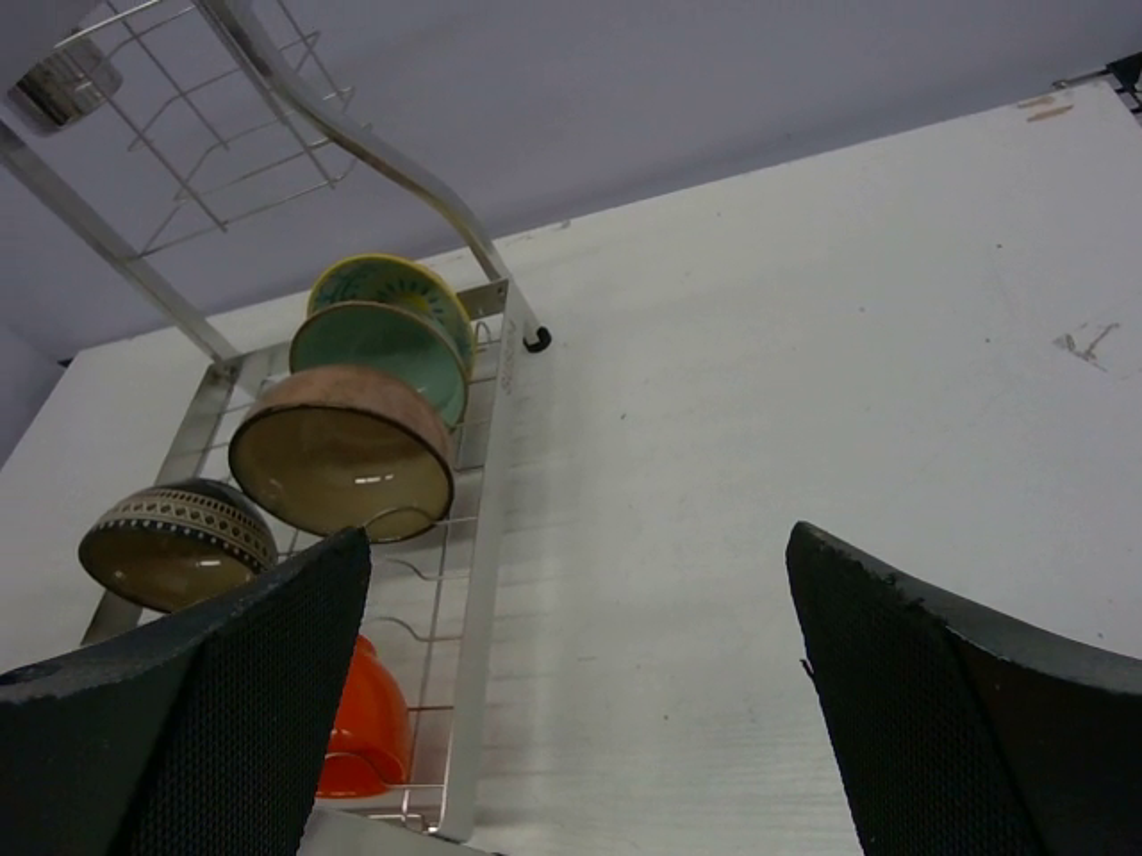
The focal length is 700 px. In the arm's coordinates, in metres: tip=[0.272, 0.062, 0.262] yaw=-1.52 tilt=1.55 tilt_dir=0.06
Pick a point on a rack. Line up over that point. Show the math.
Rack: at (430, 610)
Going straight down, the gripper lands at: (768, 784)
Error right in the picture ≈ -0.200 m
Error up in the picture ≈ 0.119 m
Picture right, in the arm's axes = (cos(yaw), sin(yaw)) = (cos(-1.52), sin(-1.52)) = (0.051, -0.999)
Picture up, in the arm's axes = (-sin(yaw), cos(yaw)) = (0.999, 0.051)
Move = error right × picture right + error up × picture up = -0.200 × (0.051, -0.999) + 0.119 × (0.999, 0.051) = (0.109, 0.206) m
Goal = tip + move = (0.272, 0.062) + (0.109, 0.206) = (0.381, 0.268) m
Length of the move = √(0.109² + 0.206²) = 0.233 m
Lined up to begin with (within 0.02 m)? 0.233 ≥ 0.02, so no
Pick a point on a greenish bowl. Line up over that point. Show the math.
Greenish bowl: at (395, 339)
Going straight down, the gripper lands at: (768, 784)
Error right in the picture ≈ -0.186 m
Error up in the picture ≈ 0.263 m
Picture right, in the arm's axes = (cos(yaw), sin(yaw)) = (cos(-1.52), sin(-1.52)) = (0.051, -0.999)
Picture up, in the arm's axes = (-sin(yaw), cos(yaw)) = (0.999, 0.051)
Move = error right × picture right + error up × picture up = -0.186 × (0.051, -0.999) + 0.263 × (0.999, 0.051) = (0.253, 0.199) m
Goal = tip + move = (0.272, 0.062) + (0.253, 0.199) = (0.525, 0.261) m
Length of the move = √(0.253² + 0.199²) = 0.322 m
Lined up to begin with (within 0.02 m)? 0.322 ≥ 0.02, so no
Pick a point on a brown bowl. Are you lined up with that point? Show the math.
Brown bowl: at (343, 446)
Going straight down, the gripper lands at: (768, 784)
Error right in the picture ≈ -0.216 m
Error up in the picture ≈ 0.189 m
Picture right, in the arm's axes = (cos(yaw), sin(yaw)) = (cos(-1.52), sin(-1.52)) = (0.051, -0.999)
Picture up, in the arm's axes = (-sin(yaw), cos(yaw)) = (0.999, 0.051)
Move = error right × picture right + error up × picture up = -0.216 × (0.051, -0.999) + 0.189 × (0.999, 0.051) = (0.178, 0.225) m
Goal = tip + move = (0.272, 0.062) + (0.178, 0.225) = (0.450, 0.287) m
Length of the move = √(0.178² + 0.225²) = 0.287 m
Lined up (within 0.02 m)? 0.287 ≥ 0.02, so no
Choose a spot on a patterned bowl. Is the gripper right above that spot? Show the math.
Patterned bowl: at (175, 544)
Going straight down, the gripper lands at: (768, 784)
Error right in the picture ≈ -0.307 m
Error up in the picture ≈ 0.128 m
Picture right, in the arm's axes = (cos(yaw), sin(yaw)) = (cos(-1.52), sin(-1.52)) = (0.051, -0.999)
Picture up, in the arm's axes = (-sin(yaw), cos(yaw)) = (0.999, 0.051)
Move = error right × picture right + error up × picture up = -0.307 × (0.051, -0.999) + 0.128 × (0.999, 0.051) = (0.112, 0.313) m
Goal = tip + move = (0.272, 0.062) + (0.112, 0.313) = (0.384, 0.375) m
Length of the move = √(0.112² + 0.313²) = 0.332 m
Lined up (within 0.02 m)? 0.332 ≥ 0.02, so no
